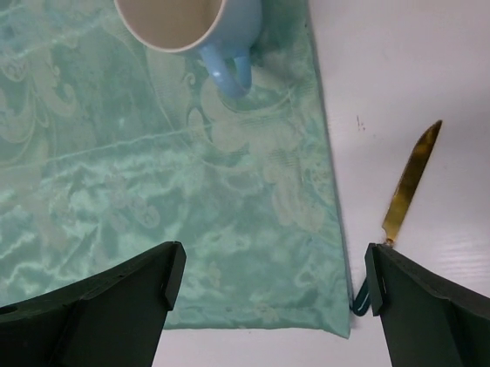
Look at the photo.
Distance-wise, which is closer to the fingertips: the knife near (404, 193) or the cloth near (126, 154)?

knife

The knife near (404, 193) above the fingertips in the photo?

yes

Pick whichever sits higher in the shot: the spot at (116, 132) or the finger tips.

the spot at (116, 132)

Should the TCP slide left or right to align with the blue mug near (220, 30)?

left

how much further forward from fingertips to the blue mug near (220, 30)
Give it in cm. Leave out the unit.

14.5

